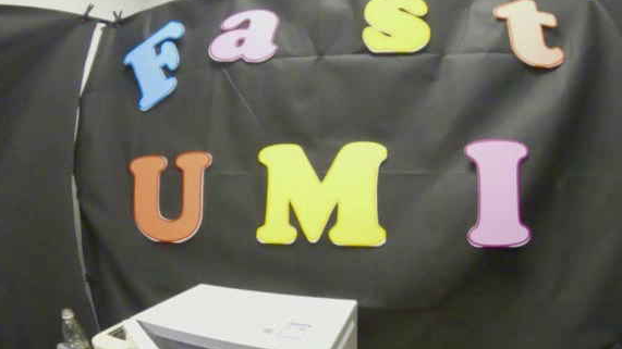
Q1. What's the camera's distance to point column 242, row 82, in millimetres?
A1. 1024mm

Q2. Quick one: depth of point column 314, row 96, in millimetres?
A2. 957mm

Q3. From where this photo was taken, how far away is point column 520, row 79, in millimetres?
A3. 782mm

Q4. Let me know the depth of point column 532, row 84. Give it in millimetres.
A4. 769mm

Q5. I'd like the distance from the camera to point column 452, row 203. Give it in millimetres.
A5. 802mm

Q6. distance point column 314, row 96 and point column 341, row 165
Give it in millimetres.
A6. 239mm

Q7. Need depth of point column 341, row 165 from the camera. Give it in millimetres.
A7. 922mm

